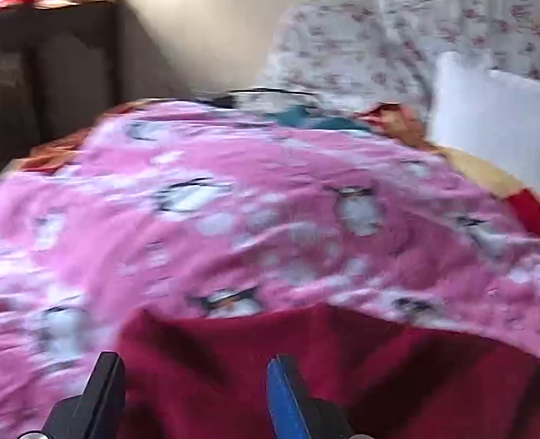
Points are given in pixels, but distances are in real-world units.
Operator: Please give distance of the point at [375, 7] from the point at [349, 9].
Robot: Roughly 5.7 centimeters.
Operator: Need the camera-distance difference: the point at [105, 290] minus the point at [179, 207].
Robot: Roughly -4.9 centimeters.
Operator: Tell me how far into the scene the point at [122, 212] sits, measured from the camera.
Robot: Roughly 28.7 centimeters.
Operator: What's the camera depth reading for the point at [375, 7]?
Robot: Roughly 79.7 centimeters.
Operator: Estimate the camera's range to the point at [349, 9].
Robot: Roughly 81.3 centimeters.
